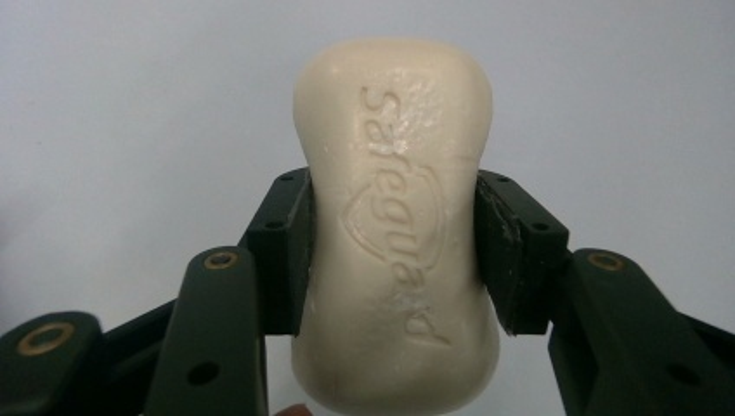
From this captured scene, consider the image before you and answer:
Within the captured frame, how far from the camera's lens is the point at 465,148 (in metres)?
0.088

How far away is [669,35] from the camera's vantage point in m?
0.217

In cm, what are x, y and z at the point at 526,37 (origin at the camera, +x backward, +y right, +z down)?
(-21.0, 8.9, -9.6)

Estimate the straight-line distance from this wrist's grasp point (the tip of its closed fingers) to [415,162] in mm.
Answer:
25

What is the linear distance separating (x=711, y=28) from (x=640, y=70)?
5.5 centimetres

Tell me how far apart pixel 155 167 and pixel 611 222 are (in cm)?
23.5

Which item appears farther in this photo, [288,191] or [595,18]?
[595,18]

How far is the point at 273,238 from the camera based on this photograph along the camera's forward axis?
7.5cm

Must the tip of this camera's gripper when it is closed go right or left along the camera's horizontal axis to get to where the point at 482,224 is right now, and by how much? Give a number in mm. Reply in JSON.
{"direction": "right", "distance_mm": 23}

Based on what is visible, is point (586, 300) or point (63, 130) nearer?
point (586, 300)

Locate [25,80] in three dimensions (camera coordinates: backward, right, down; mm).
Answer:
(-191, -175, -65)

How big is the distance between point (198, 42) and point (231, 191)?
0.086m

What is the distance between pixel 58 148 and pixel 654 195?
1.011 ft

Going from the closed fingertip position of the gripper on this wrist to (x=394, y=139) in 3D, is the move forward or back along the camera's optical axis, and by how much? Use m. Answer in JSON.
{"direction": "back", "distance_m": 0.023}

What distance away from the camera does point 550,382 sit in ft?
0.580

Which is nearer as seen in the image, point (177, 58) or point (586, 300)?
point (586, 300)

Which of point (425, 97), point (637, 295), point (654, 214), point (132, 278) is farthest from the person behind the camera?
point (654, 214)

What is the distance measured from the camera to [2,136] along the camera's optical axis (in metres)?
0.184

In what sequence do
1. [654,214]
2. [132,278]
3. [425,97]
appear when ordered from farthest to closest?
[654,214] > [132,278] > [425,97]

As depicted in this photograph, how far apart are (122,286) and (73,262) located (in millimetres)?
26

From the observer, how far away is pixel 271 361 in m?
0.171

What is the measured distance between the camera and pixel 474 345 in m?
0.084

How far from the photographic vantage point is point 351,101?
0.280 ft

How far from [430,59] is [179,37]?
6.81 inches

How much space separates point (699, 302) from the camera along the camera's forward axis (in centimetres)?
19.0

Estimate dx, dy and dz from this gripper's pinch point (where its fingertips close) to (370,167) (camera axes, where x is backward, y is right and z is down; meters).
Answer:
(0.024, -0.004, -0.004)

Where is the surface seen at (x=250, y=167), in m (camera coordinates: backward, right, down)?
(-0.189, -0.059, -0.021)
